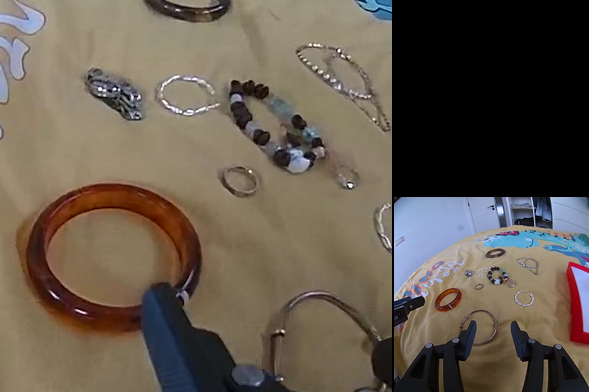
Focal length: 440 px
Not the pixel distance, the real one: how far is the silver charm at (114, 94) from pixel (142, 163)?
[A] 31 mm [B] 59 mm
B
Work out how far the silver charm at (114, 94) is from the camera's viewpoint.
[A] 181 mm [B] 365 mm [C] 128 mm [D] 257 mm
D
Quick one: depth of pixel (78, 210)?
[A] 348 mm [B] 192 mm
B
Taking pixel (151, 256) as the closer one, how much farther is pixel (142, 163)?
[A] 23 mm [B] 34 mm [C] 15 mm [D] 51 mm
B
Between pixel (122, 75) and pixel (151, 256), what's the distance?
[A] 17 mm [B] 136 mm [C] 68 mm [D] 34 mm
B
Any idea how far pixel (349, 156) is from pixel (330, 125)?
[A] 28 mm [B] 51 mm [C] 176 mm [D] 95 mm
A
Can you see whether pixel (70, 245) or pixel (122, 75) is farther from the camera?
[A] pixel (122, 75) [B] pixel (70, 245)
A
